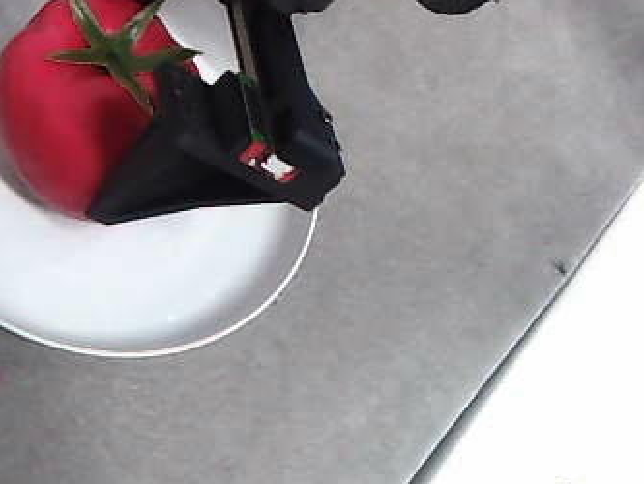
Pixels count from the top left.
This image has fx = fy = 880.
Input: If you measured from the camera, would the tomato at x=49, y=101 or the spot at pixel x=339, y=465 be closer? Reply in plain English.
Output: Checking the tomato at x=49, y=101 against the spot at pixel x=339, y=465, the one with less depth is the tomato at x=49, y=101.
Input: Tell me how far into the scene the spot at pixel x=62, y=140 sits, measured from the camera. Reply in plain English.
Output: The camera sees the spot at pixel x=62, y=140 at a depth of 30.3 cm.
Input: Length of the straight line joining the spot at pixel x=443, y=270 and the tomato at x=49, y=101? Reply in plain English.
Output: Straight-line distance, the spot at pixel x=443, y=270 to the tomato at x=49, y=101: 20.5 cm.
